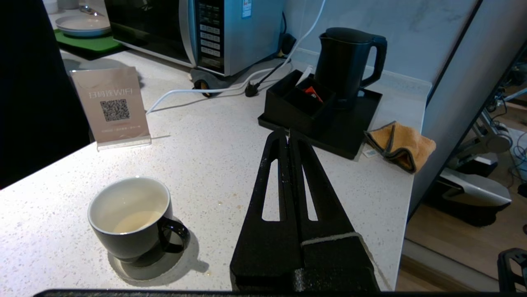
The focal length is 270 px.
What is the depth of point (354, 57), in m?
0.642
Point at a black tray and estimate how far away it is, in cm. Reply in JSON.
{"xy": [339, 139], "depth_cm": 62.0}
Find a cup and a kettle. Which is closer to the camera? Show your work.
Cup: pixel (141, 235), depth ≈ 29.4 cm
Kettle: pixel (346, 42), depth ≈ 61.9 cm
Depths: 29.4 < 61.9
Answer: cup
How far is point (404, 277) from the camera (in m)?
1.192
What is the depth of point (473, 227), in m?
1.535
